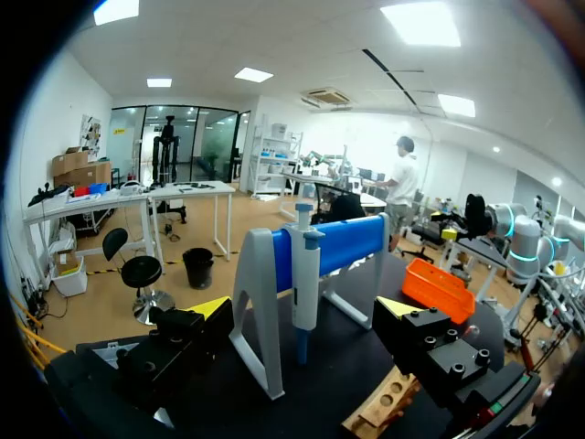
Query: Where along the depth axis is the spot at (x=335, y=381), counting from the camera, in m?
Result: 0.277
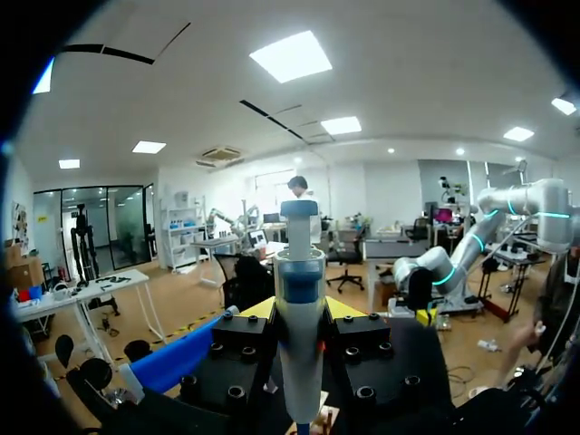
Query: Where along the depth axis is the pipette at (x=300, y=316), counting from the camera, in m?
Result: 0.078
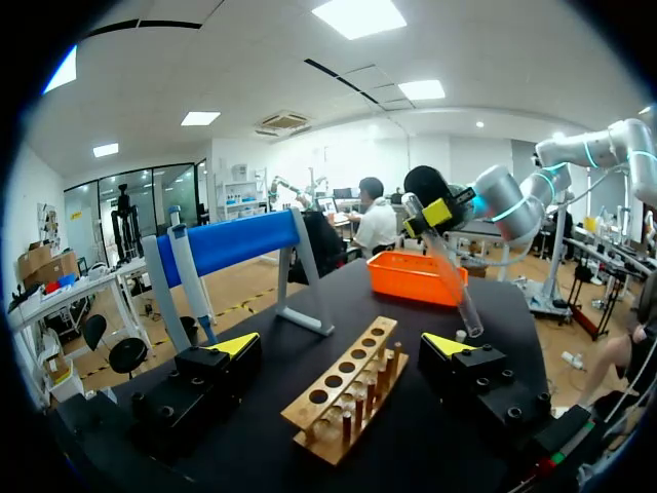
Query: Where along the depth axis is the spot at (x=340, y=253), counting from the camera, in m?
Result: 1.489
